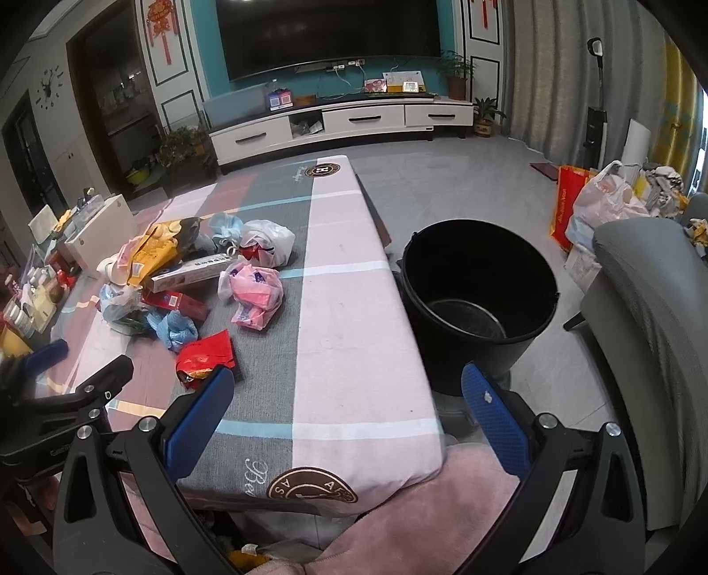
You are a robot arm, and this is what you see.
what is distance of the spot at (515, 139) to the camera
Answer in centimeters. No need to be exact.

about 198 cm

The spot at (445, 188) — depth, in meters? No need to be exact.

about 1.33 m

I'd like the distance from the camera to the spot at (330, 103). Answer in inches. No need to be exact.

about 63 in

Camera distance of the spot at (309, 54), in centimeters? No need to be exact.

about 147 cm

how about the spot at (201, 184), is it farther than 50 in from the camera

yes

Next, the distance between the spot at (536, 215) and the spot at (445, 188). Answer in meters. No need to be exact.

about 0.52 m

